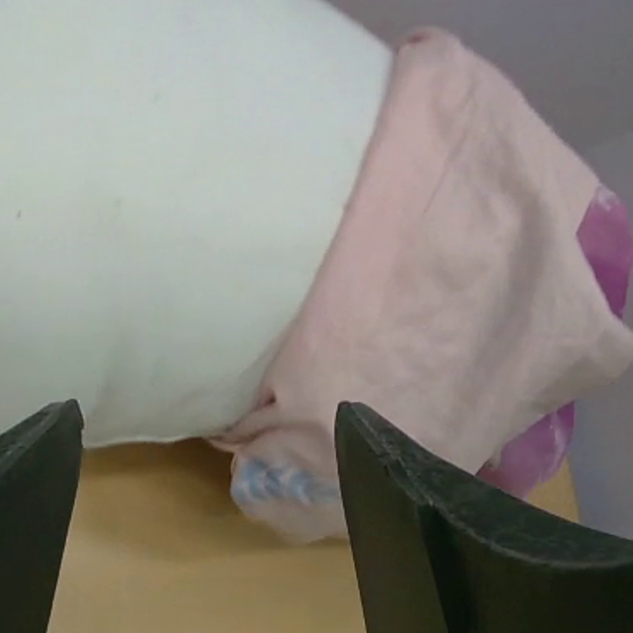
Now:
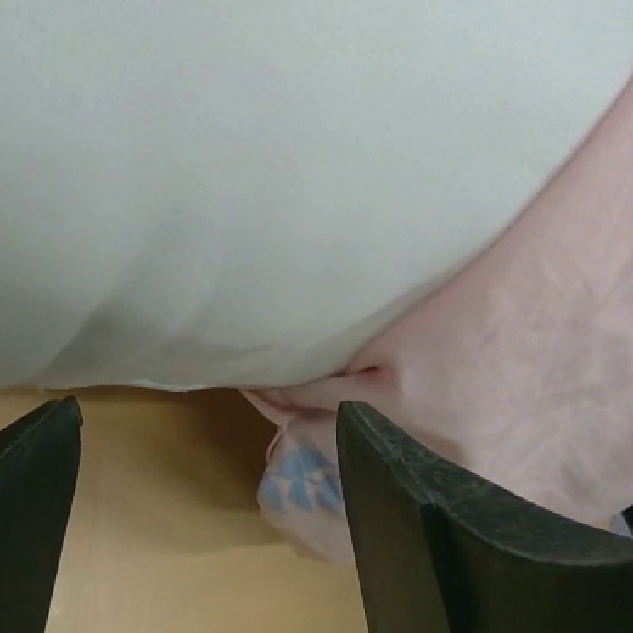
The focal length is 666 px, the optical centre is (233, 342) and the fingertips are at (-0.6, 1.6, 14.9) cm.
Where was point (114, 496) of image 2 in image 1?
[129, 530]
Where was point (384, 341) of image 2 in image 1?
[268, 380]
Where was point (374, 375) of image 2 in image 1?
[273, 405]
